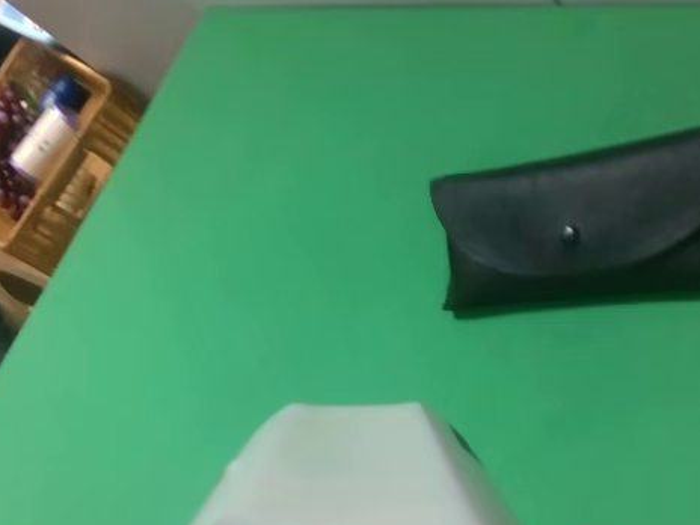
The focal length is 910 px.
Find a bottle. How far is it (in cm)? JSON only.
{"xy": [38, 154], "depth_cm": 168.7}
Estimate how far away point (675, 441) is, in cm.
41.4
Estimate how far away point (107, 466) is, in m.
0.677
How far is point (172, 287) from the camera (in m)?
0.736
